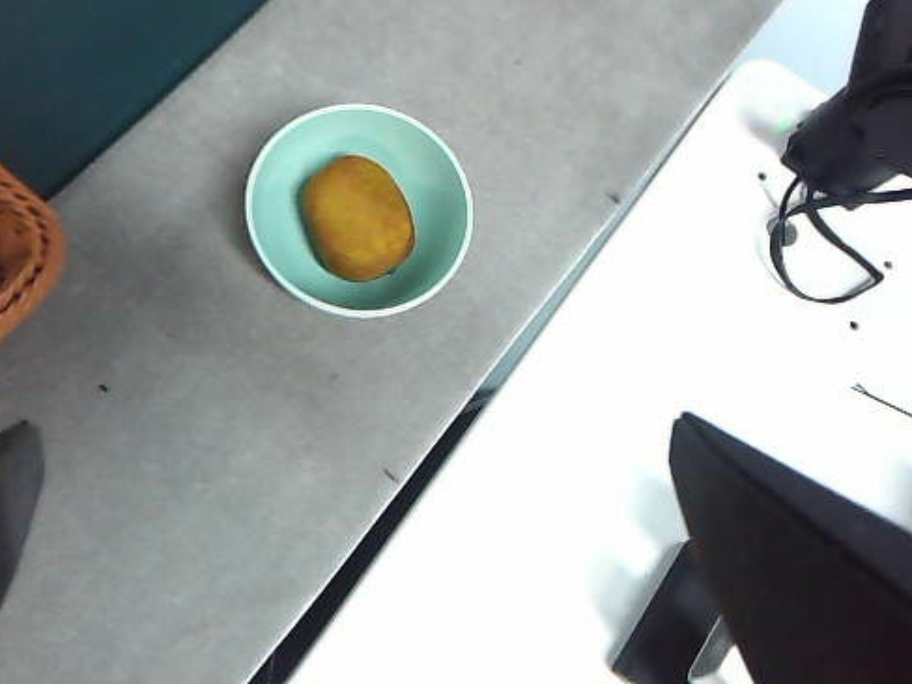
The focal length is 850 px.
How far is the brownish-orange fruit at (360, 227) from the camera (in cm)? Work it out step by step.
Actual size ~ 6.9 cm
Opposite edges: (335, 159), (379, 276)
Apparent size = sqrt((379 - 335)**2 + (276 - 159)**2) = 125 px
Distance = focal length * actual size / apparent size = 850 * 6.9 / 125 = 46.9 cm
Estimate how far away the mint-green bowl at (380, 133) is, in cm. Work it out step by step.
Actual size ~ 11.9 cm
Opposite edges: (247, 211), (471, 211)
Apparent size = 471 - 247 = 224 px
Distance = focal length * actual size / apparent size = 850 * 11.9 / 224 = 45.2 cm
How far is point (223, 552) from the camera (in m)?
0.43
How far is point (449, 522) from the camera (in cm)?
44.6
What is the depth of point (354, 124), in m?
0.47
